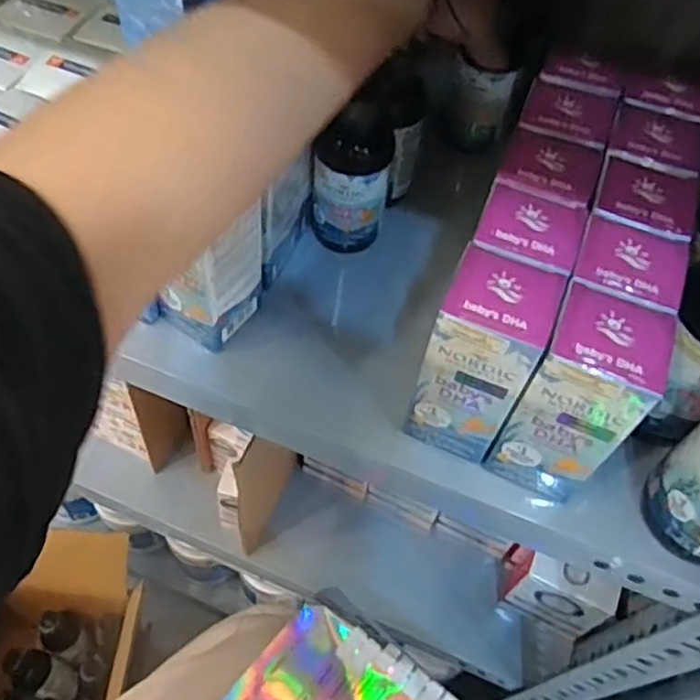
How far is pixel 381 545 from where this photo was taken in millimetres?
691

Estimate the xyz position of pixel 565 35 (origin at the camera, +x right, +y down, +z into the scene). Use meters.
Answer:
(0.176, -0.259, 0.572)

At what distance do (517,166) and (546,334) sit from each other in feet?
0.343

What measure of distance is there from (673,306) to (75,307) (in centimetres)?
25.2

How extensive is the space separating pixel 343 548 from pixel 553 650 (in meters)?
0.209

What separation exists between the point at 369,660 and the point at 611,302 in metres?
0.303

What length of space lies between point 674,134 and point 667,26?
23.4 centimetres

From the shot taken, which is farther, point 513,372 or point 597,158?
point 597,158

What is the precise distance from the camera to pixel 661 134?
0.381 m

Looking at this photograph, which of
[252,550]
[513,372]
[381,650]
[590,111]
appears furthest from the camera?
[252,550]

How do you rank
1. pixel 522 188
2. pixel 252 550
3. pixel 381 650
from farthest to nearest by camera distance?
pixel 252 550
pixel 381 650
pixel 522 188

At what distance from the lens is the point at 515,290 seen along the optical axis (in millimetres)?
308

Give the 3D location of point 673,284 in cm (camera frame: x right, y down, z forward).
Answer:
(14.6, -3.0, 32.1)

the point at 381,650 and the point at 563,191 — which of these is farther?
the point at 381,650

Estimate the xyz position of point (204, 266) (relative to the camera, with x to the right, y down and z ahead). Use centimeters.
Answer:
(-7.5, -4.3, 34.6)

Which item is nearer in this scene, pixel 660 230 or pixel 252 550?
pixel 660 230

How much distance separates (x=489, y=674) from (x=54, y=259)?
58.2 centimetres

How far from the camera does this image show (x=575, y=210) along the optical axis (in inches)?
13.45

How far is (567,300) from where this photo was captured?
0.309m

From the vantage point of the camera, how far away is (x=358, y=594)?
0.672 meters

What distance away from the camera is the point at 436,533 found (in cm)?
69.3

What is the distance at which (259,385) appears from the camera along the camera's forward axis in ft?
1.334

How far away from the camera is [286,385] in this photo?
40.9 cm
